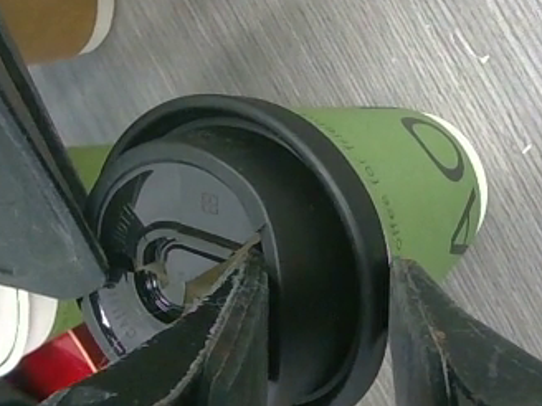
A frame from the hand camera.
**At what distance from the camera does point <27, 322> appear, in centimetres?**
Roughly 23.5 centimetres from the viewpoint.

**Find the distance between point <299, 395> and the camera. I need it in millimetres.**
Looks like 148 millimetres.

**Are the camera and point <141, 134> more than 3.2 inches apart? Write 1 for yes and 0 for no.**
1

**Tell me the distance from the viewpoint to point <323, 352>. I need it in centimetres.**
Maybe 14.3 centimetres.

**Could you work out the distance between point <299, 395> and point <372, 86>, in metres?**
Around 0.138 metres, point to point.

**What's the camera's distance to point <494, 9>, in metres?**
That's 0.213 metres.

